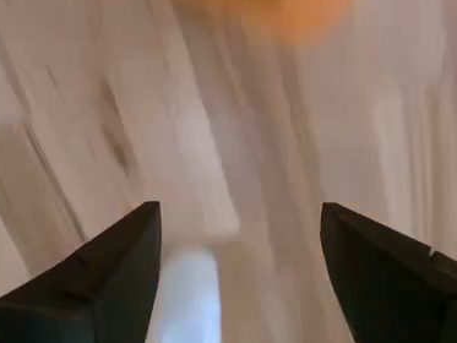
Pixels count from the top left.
Q: Should the end effector go left or right so it's aligned with the bottle at (186, 308)?
A: left
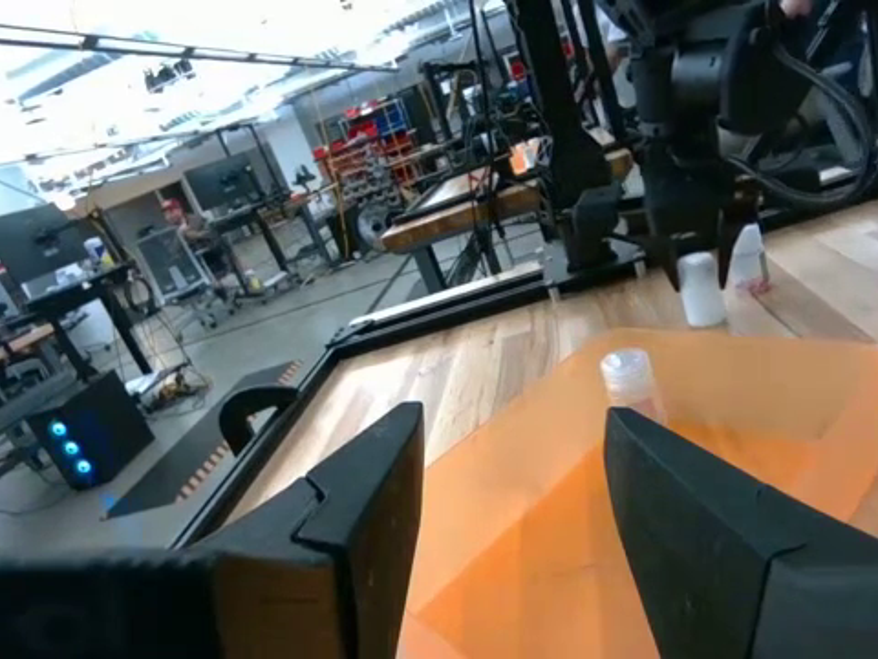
Q: Should the end effector go left or right so it's aligned with the basket at (776, 418)?
A: right
